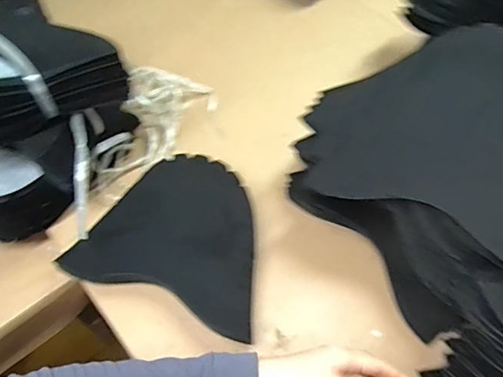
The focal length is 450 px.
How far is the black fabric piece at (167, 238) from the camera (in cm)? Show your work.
Edges: (56, 259), (253, 259)
Actual size: about 27.1 cm
Apparent size = 253 - 56 = 197 px
Distance from the camera = focal length * actual size / apparent size = 450 * 27.1 / 197 = 61.9 cm
